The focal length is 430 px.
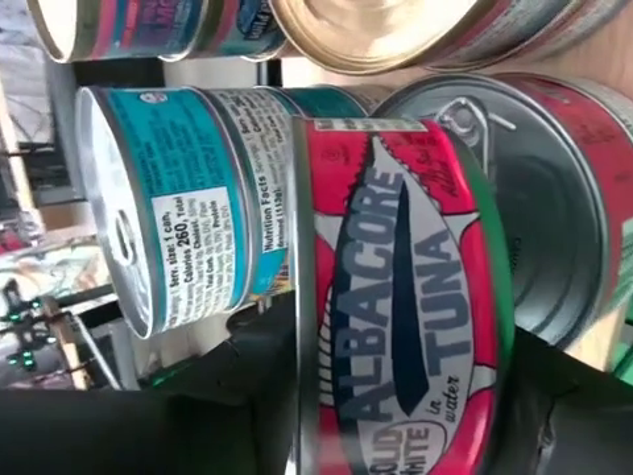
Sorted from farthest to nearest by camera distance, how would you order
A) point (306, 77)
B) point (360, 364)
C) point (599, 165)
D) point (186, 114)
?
point (306, 77) > point (186, 114) > point (599, 165) > point (360, 364)

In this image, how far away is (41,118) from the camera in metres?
2.556

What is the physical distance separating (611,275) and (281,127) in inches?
3.95

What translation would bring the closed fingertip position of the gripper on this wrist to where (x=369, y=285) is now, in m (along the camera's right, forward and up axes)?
(-0.004, -0.040, 0.012)

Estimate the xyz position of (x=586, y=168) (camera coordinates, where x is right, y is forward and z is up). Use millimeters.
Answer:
(60, 93, 15)

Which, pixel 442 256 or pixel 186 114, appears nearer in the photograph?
pixel 442 256

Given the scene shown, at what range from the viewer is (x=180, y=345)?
318.4 centimetres

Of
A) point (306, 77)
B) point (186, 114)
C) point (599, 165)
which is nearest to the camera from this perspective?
point (599, 165)

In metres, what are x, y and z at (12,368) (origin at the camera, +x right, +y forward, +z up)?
(-2.267, 3.209, -0.980)

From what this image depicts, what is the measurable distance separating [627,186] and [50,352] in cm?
340.2

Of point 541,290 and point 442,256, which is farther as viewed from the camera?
point 541,290

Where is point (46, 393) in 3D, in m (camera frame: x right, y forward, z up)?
(-0.023, 0.036, -0.013)

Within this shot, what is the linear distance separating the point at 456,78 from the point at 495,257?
57 millimetres

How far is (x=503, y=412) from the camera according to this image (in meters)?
0.067

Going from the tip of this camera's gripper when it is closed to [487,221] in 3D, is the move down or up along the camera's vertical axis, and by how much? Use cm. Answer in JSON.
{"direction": "up", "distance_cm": 2.3}

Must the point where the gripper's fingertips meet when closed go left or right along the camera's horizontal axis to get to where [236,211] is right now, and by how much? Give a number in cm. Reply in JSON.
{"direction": "left", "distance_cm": 3.7}

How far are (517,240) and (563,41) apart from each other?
6.4 cm

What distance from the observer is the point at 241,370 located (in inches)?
2.61

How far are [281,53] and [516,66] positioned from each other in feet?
0.322

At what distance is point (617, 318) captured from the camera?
0.143 meters

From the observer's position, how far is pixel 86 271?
12.328 ft

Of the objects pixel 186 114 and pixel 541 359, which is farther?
pixel 186 114

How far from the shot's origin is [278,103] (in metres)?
0.146

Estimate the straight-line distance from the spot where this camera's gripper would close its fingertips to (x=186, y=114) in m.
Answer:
0.080

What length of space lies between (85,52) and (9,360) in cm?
391.4

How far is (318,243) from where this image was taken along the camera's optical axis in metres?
0.070

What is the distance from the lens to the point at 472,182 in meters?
0.077
